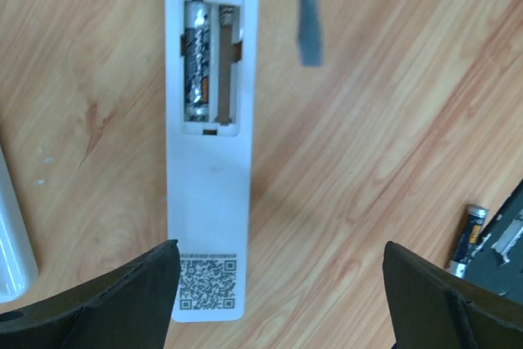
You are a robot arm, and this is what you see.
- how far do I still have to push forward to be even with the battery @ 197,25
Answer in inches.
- 2.5 in
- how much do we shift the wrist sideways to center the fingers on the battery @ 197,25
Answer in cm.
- left: 3.3 cm
